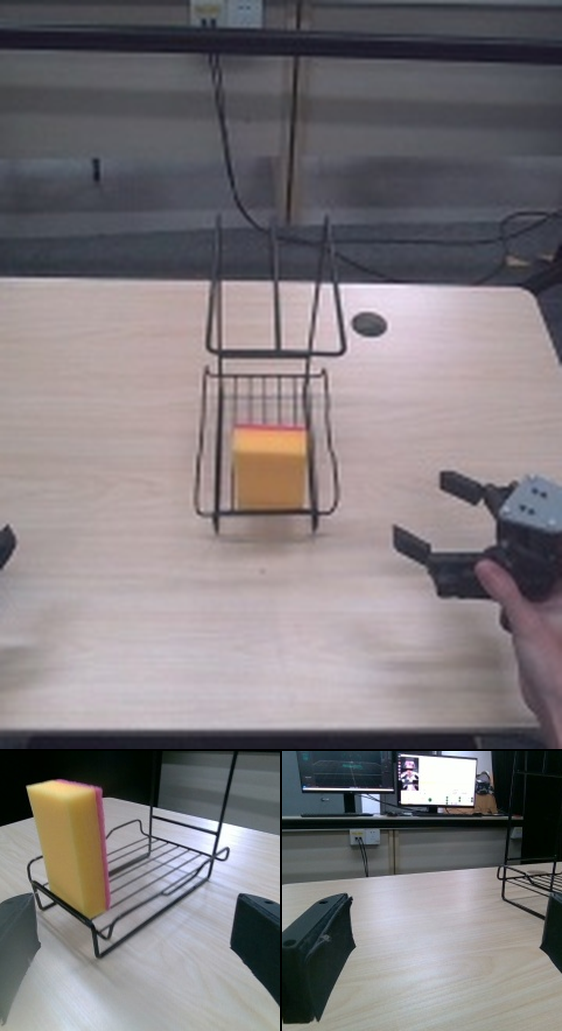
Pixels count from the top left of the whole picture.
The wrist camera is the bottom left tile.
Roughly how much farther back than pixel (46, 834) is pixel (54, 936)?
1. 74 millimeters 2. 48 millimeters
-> 2.
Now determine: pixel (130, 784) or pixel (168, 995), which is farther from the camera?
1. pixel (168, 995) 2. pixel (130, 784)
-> 2.
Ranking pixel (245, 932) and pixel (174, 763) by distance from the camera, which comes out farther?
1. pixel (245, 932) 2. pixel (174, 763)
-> 2.
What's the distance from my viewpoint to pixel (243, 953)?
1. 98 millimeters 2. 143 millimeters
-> 1.
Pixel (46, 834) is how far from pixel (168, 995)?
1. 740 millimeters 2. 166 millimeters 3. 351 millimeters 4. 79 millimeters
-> 2.
